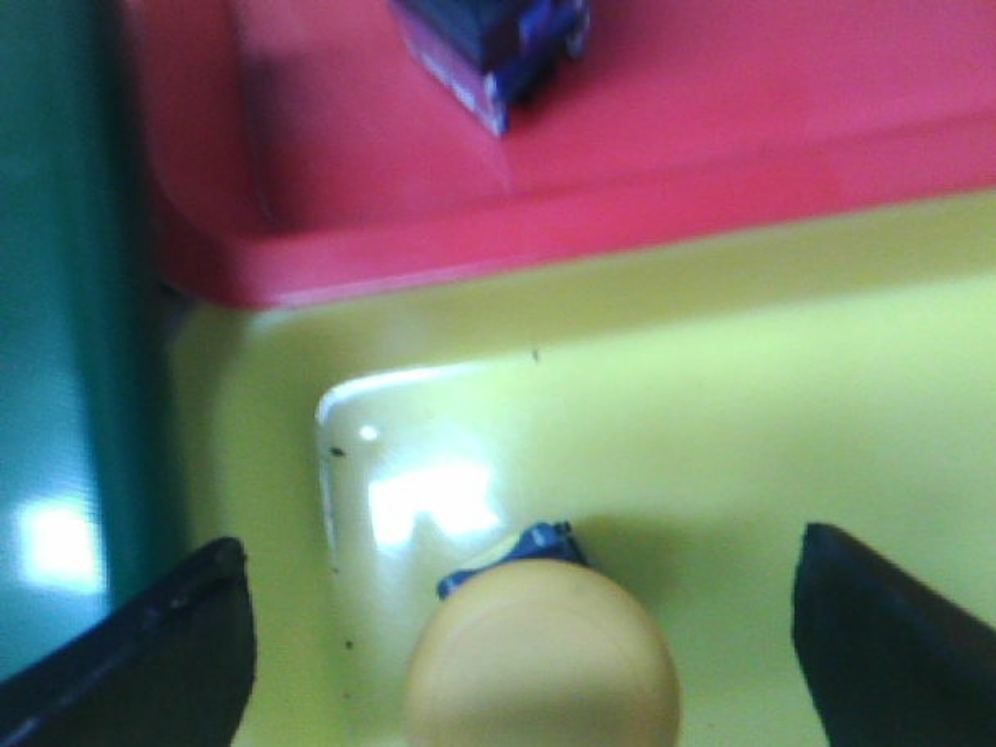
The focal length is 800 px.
**Question:** Could you estimate how far the yellow button is from the gripper's fingertips in each direction? Please give signed x, y, z in cm, where the axes are x right, y forward, z up.
**Answer:** (0.0, -0.9, -0.9)

